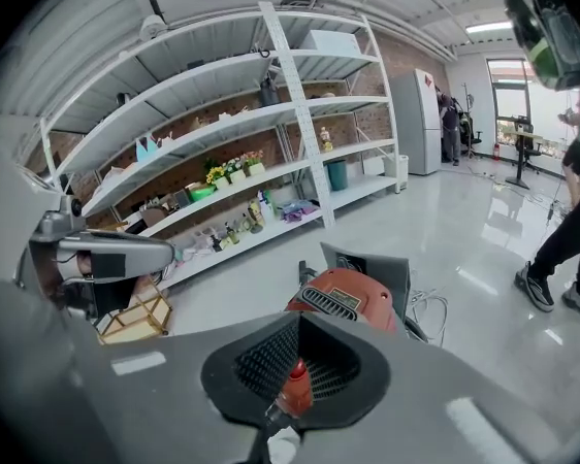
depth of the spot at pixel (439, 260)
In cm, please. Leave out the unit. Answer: 63.4
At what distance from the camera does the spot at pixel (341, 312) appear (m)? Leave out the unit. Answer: 0.195
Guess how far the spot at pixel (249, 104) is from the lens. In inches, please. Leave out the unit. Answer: 50.1
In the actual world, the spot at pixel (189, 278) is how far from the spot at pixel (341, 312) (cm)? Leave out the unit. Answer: 151.6
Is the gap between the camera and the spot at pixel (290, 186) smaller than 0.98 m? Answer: No
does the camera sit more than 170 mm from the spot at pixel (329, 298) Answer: Yes
